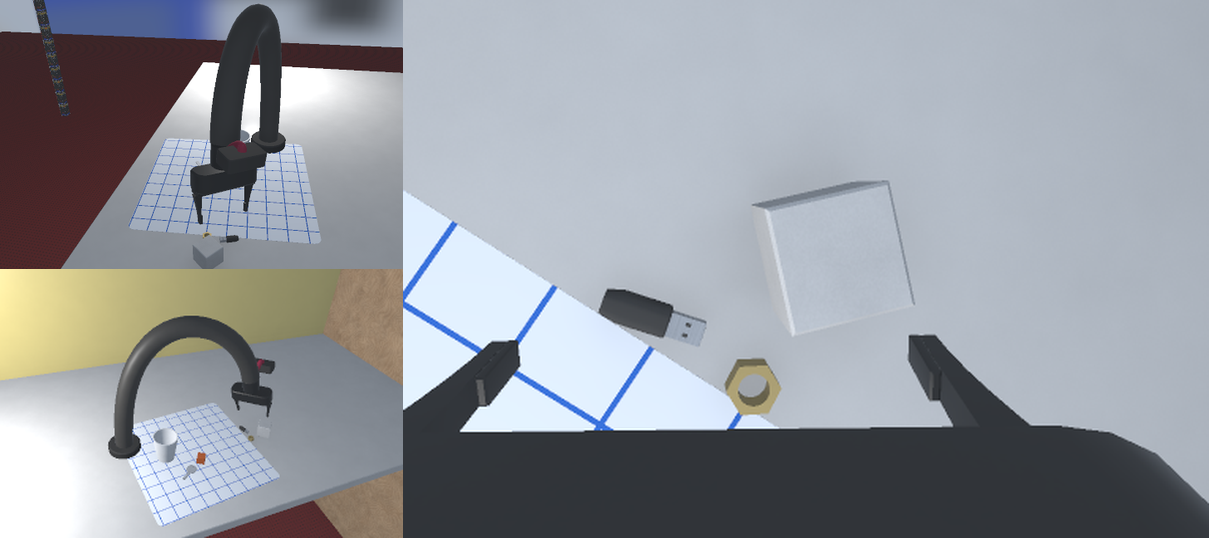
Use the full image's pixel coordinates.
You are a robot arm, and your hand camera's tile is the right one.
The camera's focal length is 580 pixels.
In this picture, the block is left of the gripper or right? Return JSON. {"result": "right"}
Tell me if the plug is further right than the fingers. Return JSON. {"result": false}
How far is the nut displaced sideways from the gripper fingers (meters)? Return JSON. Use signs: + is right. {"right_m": 0.011}
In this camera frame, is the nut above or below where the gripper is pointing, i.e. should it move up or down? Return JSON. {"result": "down"}
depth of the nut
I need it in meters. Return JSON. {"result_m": 0.195}
